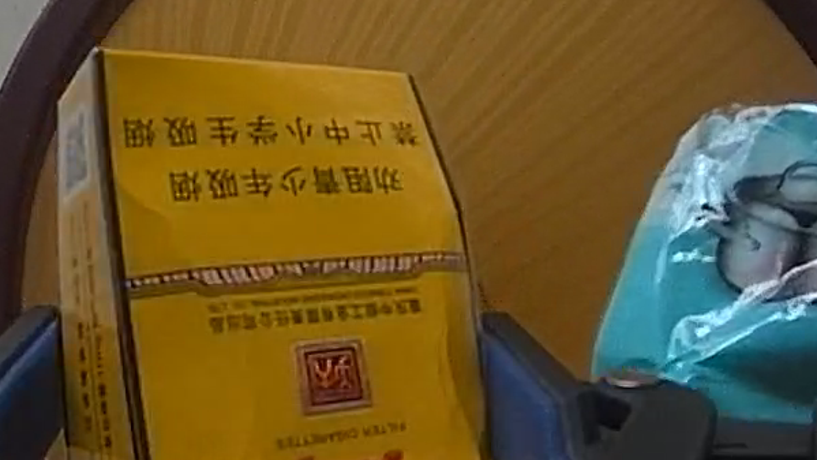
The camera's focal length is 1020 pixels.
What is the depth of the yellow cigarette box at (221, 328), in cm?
14.3
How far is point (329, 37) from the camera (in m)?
0.254
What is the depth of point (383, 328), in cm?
13.5
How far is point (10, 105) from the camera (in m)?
0.203
